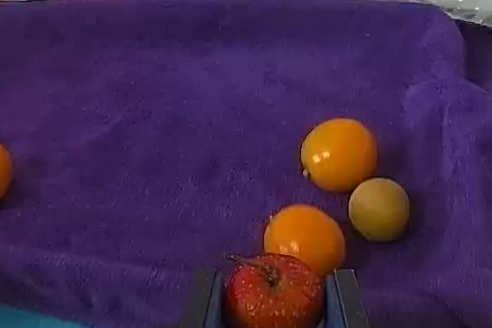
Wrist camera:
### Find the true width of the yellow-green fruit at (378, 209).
Width-wise, the yellow-green fruit at (378, 209) comes in at 0.026 m.

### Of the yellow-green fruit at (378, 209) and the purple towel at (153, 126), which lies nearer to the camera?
Looking at the yellow-green fruit at (378, 209) and the purple towel at (153, 126), what sits nearer the lens is the yellow-green fruit.

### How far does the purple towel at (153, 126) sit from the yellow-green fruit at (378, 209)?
The actual distance between the yellow-green fruit at (378, 209) and the purple towel at (153, 126) is close to 0.139 m.

